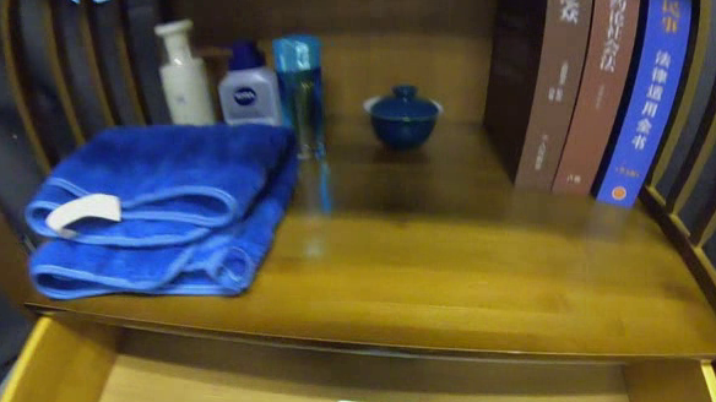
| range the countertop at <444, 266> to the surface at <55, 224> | 10.5 in |
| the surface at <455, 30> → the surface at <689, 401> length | 18.1 in |
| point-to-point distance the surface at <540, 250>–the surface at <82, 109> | 16.5 in |
